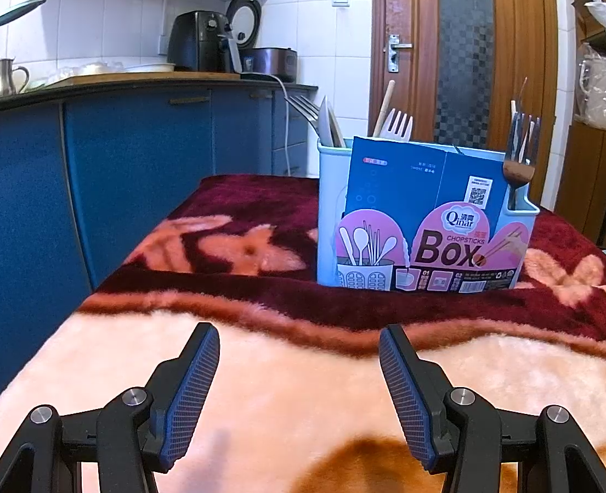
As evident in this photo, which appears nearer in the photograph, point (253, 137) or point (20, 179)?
point (20, 179)

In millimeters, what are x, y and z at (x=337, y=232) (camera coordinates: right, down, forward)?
(25, -10, 248)

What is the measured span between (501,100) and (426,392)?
1553 millimetres

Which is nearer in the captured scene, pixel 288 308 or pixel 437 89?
pixel 288 308

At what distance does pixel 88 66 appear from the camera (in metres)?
0.74

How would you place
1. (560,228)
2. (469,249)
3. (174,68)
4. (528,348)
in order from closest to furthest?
(528,348) → (469,249) → (560,228) → (174,68)

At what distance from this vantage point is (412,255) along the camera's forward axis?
0.24m

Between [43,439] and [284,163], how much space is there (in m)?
1.40

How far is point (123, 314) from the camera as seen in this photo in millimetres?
218

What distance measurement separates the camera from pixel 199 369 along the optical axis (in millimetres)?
97

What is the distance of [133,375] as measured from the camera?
0.17m

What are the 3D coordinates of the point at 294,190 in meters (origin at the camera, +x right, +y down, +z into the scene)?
(-0.012, -0.082, 0.494)

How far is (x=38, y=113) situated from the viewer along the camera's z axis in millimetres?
416

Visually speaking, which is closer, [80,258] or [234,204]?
[234,204]

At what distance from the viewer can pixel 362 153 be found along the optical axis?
0.22 m

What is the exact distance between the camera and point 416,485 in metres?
0.12

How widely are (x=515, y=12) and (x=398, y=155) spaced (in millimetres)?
1507

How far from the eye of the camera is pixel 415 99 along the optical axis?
4.386ft

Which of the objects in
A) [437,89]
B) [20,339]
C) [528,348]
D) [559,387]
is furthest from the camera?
[437,89]

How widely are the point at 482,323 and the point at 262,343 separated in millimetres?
154

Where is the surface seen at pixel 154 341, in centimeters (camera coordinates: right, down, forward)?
(-9.5, 6.1, 19.7)

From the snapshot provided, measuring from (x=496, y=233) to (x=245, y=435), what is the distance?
0.22m

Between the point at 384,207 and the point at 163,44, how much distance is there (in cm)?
142.0
